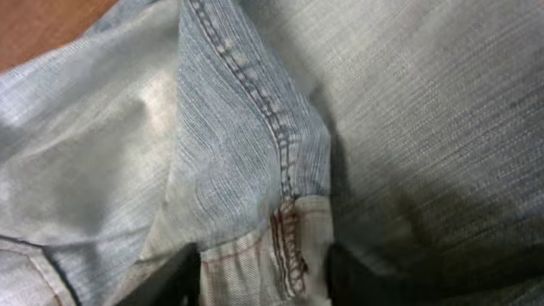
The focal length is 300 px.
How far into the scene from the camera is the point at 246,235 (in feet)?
0.38

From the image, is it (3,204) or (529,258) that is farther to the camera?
(3,204)

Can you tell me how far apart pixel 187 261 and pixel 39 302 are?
0.12 m

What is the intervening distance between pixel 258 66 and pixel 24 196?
0.369 feet

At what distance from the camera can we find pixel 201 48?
10.8cm

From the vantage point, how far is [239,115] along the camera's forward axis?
0.369ft

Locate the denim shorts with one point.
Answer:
(411, 126)

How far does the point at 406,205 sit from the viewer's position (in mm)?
98

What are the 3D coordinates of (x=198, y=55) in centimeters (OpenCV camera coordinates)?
(-2.8, -3.7, 11.0)

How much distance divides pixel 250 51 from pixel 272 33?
2.7cm

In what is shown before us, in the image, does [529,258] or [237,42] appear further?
[237,42]

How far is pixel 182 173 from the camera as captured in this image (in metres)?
0.13

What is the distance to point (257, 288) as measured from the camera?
0.352 ft

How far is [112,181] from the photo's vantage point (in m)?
0.15

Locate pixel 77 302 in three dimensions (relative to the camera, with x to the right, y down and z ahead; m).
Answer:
(-0.099, 0.076, 0.146)

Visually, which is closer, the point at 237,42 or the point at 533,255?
the point at 533,255

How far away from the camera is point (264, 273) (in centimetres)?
10.6

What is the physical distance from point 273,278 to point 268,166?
4.0 centimetres
